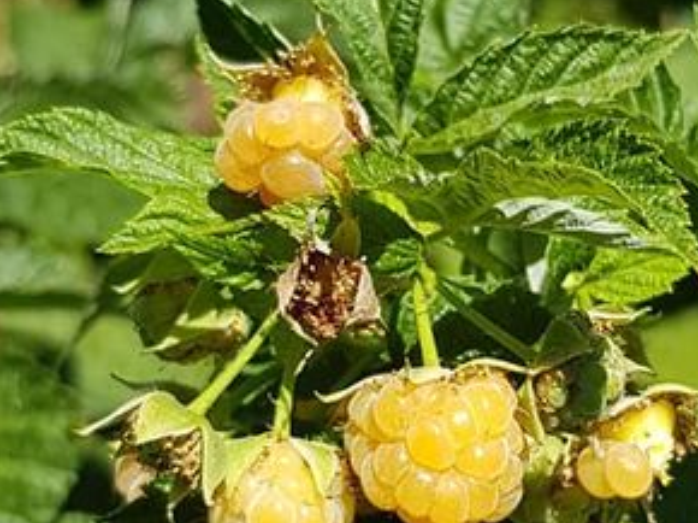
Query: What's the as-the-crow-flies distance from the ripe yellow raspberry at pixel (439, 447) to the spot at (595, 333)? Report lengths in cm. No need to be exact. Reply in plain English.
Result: The distance of the ripe yellow raspberry at pixel (439, 447) from the spot at (595, 333) is about 3 centimetres.
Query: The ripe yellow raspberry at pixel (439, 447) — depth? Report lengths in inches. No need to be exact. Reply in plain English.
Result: The camera is separated from the ripe yellow raspberry at pixel (439, 447) by 13 inches.
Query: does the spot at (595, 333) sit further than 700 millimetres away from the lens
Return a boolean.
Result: false
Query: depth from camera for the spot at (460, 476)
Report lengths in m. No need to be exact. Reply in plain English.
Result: The depth of the spot at (460, 476) is 0.32 metres.
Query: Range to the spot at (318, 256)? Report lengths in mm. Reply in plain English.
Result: Looking through the camera, the spot at (318, 256) is about 342 millimetres away.
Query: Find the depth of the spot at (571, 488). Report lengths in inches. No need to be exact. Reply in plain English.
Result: In this image, the depth of the spot at (571, 488) is roughly 14 inches.
